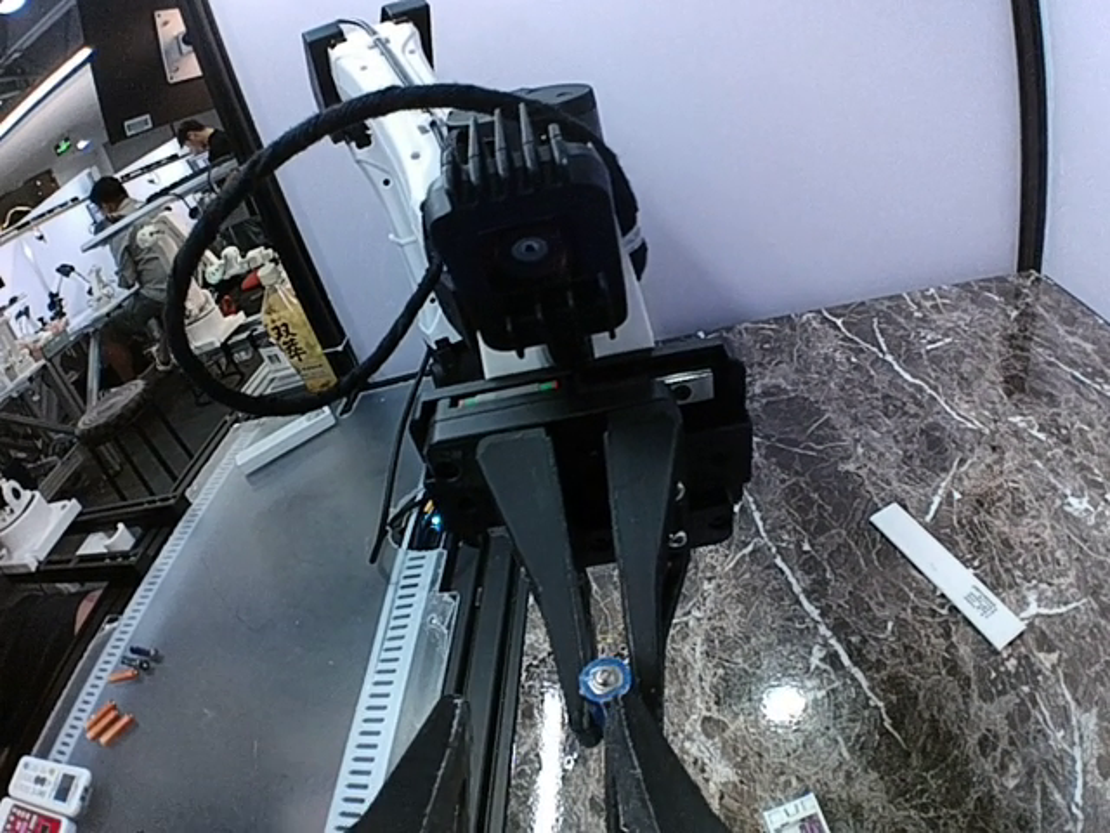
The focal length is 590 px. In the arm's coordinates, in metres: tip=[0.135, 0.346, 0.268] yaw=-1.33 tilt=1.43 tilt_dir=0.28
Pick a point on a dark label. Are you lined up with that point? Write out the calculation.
Dark label: at (980, 603)
Where the gripper would land if lowered straight down: below the picture
Error right in the picture: about 0.240 m
Error up in the picture: about 0.141 m
Picture right, in the arm's axes = (cos(yaw), sin(yaw)) = (cos(-1.33), sin(-1.33)) = (0.238, -0.971)
Picture up, in the arm's axes = (-sin(yaw), cos(yaw)) = (0.971, 0.238)
Move = error right * picture right + error up * picture up = 0.240 * (0.238, -0.971) + 0.141 * (0.971, 0.238) = (0.194, -0.199) m
Target = tip + move = (0.135, 0.346) + (0.194, -0.199) = (0.329, 0.147) m
Length of the move = sqrt(0.194^2 + (-0.199)^2) = 0.278 m
Lined up (within 0.02 m)? 0.278 >= 0.02, so no
